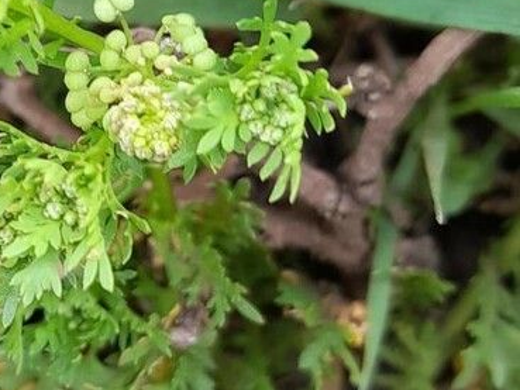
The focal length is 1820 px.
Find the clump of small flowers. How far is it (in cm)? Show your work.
Pixel: (203, 92)
Endpoints: (65, 72), (344, 111)
Apparent size = √((344 - 65)² + (111 - 72)²) = 282 px
Physical size ≈ 1.7 cm
Distance from the camera = focal length · physical size / apparent size = 1820 · 1.7 / 282 = 11.0 cm
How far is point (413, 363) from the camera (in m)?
0.148
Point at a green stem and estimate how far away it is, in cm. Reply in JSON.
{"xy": [69, 30], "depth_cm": 11.4}
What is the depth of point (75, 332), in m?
0.131
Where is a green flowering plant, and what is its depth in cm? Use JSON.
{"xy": [45, 189], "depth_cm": 11.2}
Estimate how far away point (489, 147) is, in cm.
15.2
